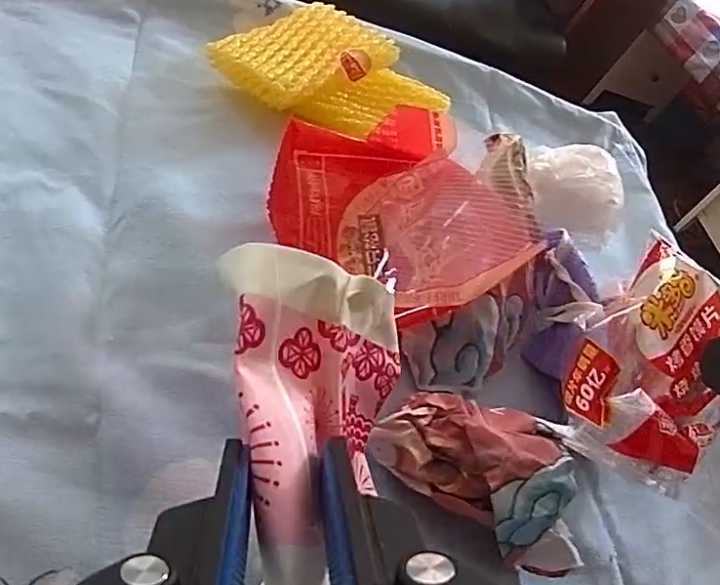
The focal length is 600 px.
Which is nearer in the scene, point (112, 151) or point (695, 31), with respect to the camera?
point (112, 151)

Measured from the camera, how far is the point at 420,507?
0.192 metres

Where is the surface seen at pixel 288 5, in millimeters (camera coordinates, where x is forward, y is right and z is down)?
(303, -36, -158)

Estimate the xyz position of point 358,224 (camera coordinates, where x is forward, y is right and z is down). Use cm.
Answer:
(22.6, 0.0, -2.6)

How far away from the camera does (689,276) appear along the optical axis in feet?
0.616

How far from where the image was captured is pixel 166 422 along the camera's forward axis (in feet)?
0.558

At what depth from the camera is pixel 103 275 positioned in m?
0.187

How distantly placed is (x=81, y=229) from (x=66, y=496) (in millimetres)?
94

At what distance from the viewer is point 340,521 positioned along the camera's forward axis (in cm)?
8.9

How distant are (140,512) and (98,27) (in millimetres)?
226

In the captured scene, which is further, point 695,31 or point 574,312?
point 695,31

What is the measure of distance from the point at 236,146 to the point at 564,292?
15.4 centimetres

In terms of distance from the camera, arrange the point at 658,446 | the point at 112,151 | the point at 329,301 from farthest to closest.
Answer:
1. the point at 112,151
2. the point at 658,446
3. the point at 329,301

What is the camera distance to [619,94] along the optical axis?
1.858 meters

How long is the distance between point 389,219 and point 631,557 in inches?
6.95

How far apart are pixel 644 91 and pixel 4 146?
7.045ft

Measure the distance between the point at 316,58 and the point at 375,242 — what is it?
0.100 m

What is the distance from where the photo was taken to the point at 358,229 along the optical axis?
0.225m

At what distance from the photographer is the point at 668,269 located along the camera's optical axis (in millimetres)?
188

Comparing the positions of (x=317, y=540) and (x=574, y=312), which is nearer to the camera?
(x=317, y=540)

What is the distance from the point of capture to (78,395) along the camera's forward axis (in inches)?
6.36

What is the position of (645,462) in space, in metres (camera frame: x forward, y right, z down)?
(0.185, 0.100, 0.057)

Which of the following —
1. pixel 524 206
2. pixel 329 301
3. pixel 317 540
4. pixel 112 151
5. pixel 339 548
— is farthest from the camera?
pixel 524 206
